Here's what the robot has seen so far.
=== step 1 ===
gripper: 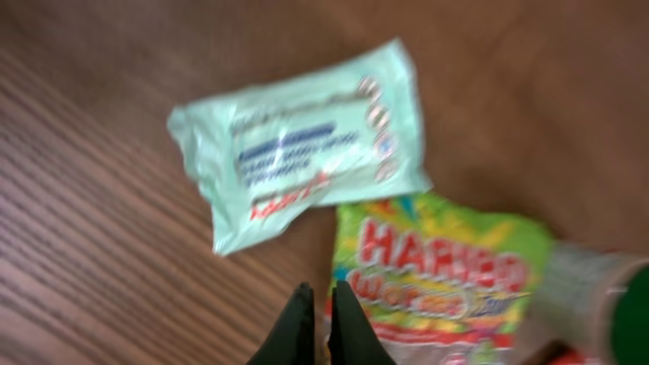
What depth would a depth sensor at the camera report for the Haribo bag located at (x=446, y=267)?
0.188 m
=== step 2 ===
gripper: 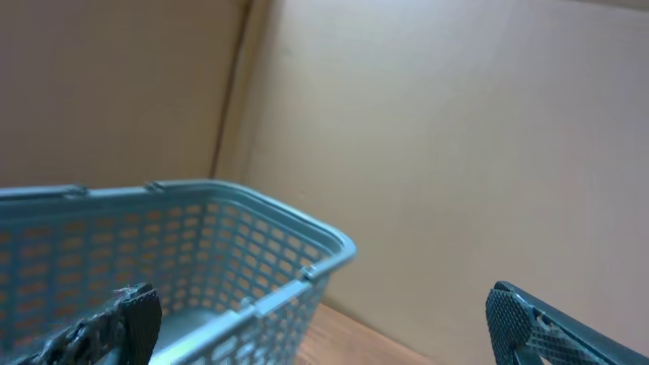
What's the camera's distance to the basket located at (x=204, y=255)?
0.614 m
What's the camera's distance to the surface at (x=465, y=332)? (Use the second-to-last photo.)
0.191 m
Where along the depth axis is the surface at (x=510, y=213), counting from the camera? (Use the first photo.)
0.227 m
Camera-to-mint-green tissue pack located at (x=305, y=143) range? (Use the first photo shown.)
0.167 m
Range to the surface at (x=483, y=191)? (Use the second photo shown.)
0.659 m
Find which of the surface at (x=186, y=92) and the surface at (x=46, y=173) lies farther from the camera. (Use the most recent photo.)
the surface at (x=186, y=92)
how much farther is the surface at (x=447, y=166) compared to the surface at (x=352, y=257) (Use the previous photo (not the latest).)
0.032 m
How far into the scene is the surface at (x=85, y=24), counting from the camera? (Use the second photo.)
0.475 m
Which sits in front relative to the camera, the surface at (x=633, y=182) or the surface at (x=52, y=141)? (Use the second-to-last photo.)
the surface at (x=52, y=141)
